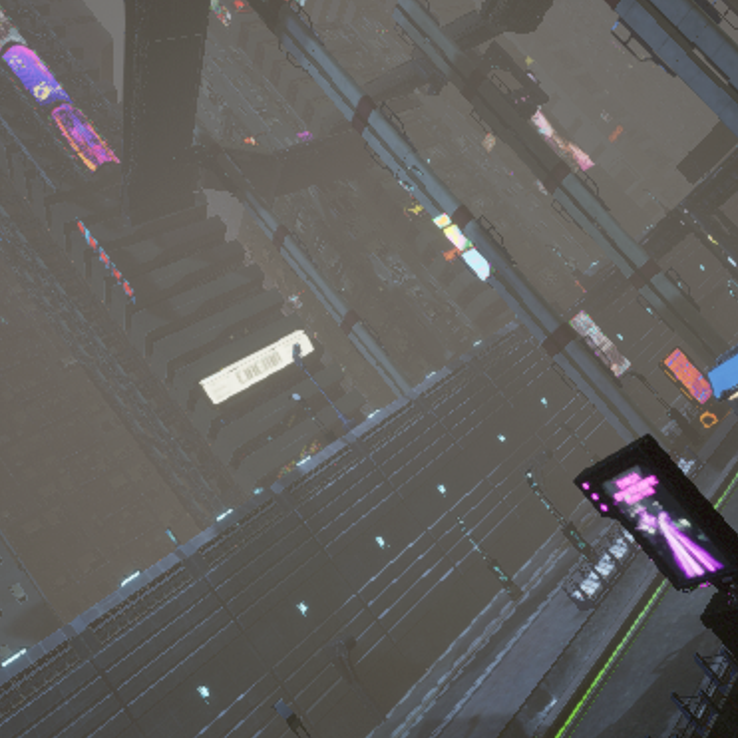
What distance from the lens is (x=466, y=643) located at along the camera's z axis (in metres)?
35.1

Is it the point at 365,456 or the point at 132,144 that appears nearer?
the point at 365,456

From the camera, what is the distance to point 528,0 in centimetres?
4159

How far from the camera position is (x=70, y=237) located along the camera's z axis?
5634cm

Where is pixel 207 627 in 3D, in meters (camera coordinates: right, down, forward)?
(-8.07, 13.32, 34.04)

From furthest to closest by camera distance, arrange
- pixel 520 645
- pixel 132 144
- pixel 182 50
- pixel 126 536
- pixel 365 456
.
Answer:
pixel 126 536
pixel 132 144
pixel 182 50
pixel 365 456
pixel 520 645

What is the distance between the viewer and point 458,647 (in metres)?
35.6

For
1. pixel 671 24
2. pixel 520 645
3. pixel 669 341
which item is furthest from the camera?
pixel 669 341

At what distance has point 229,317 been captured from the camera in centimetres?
5666

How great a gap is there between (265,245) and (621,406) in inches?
2158

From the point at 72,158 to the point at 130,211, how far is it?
679cm

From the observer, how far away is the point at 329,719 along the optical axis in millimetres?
33865

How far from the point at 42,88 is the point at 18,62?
3089 millimetres

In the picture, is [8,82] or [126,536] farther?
[126,536]

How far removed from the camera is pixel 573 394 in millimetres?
49954

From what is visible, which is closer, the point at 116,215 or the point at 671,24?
the point at 671,24

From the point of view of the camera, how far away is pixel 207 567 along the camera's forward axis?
3583cm

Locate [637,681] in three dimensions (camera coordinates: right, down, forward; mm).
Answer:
(8804, 10187, 19947)

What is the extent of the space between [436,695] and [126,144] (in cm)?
4365

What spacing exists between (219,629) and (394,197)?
4693 centimetres

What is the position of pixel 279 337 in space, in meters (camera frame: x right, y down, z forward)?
(-7.47, -2.77, 56.66)

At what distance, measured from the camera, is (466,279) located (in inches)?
2566

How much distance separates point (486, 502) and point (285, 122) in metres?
47.5
